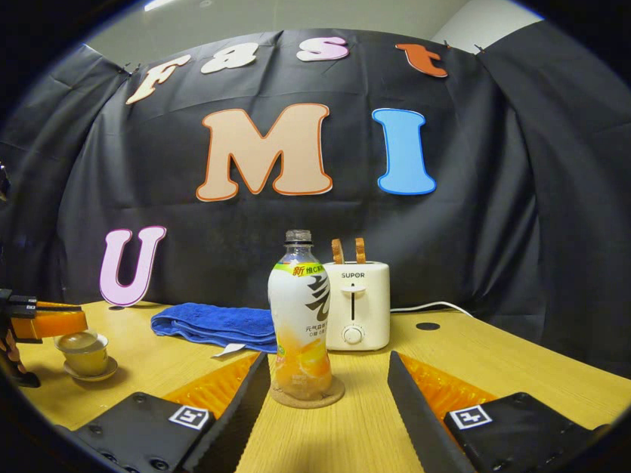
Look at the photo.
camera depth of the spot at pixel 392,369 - 0.123 metres
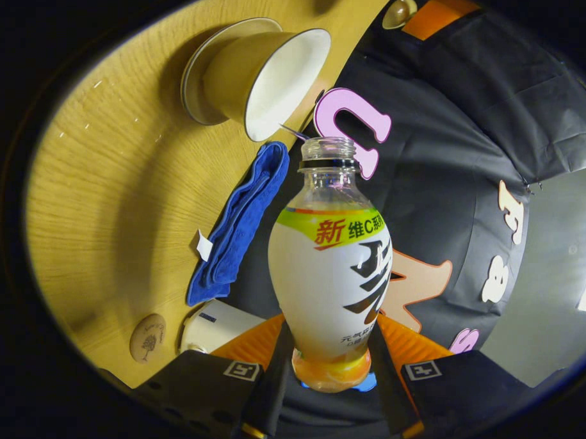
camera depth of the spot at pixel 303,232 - 0.076 metres
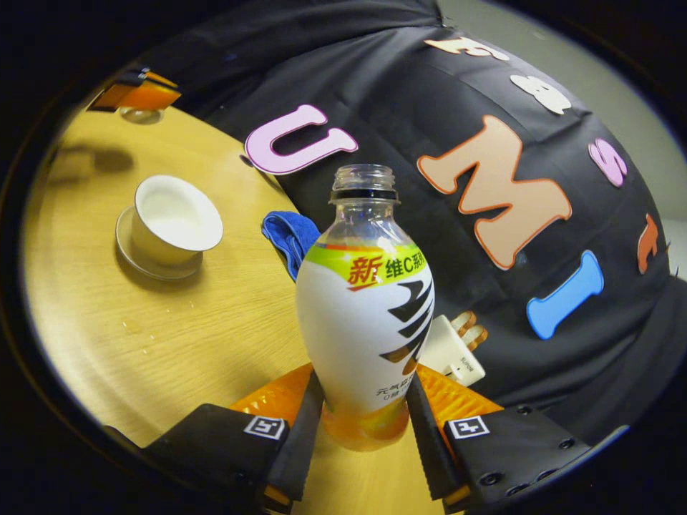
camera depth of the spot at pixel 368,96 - 0.555 metres
